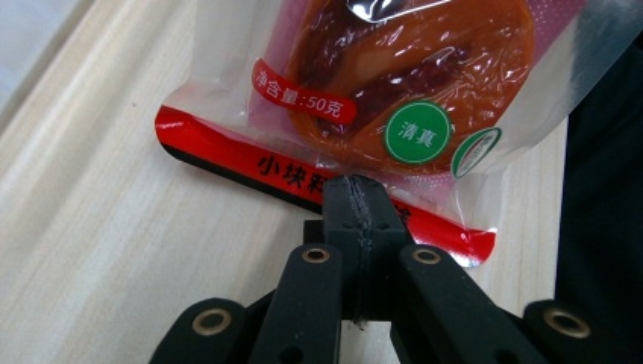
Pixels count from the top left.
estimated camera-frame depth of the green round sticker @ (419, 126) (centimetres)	9
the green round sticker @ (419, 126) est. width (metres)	0.02
